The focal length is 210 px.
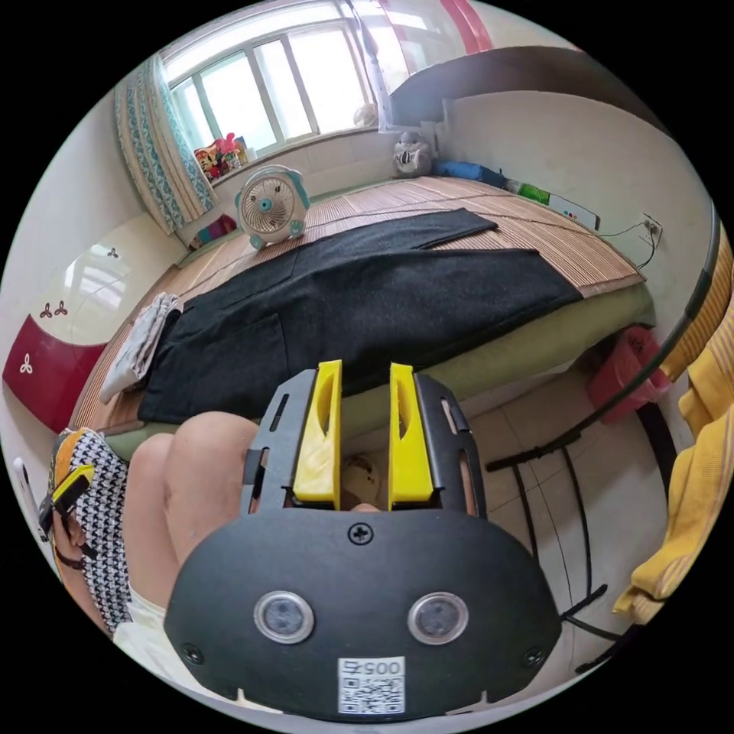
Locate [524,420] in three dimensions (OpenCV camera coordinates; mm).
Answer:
(584, 185, 681)

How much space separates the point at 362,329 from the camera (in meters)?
0.336

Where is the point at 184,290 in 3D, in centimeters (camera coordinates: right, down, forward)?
(-94.3, -40.7, 79.4)

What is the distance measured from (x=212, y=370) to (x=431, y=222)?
68.7 cm

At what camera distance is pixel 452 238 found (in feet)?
1.485

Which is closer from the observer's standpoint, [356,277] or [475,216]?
[356,277]

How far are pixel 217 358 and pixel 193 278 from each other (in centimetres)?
93.4

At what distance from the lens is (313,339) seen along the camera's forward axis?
0.347 metres

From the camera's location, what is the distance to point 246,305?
413 millimetres

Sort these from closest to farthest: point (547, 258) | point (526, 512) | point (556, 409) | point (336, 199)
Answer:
point (547, 258)
point (526, 512)
point (556, 409)
point (336, 199)

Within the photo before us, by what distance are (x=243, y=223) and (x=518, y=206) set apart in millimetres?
1106

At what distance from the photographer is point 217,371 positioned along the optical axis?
0.375m

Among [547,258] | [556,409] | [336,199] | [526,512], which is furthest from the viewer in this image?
[336,199]

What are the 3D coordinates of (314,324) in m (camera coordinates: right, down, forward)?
(-0.098, -0.082, 0.361)

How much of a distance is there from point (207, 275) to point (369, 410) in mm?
1039

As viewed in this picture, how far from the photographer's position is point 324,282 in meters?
0.402

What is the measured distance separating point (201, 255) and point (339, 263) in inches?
62.70

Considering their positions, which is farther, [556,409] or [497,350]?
[556,409]

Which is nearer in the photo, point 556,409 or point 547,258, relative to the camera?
point 547,258

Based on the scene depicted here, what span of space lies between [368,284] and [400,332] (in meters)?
0.142

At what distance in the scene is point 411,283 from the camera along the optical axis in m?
0.373

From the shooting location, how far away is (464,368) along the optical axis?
31.9 centimetres

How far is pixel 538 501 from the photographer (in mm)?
508
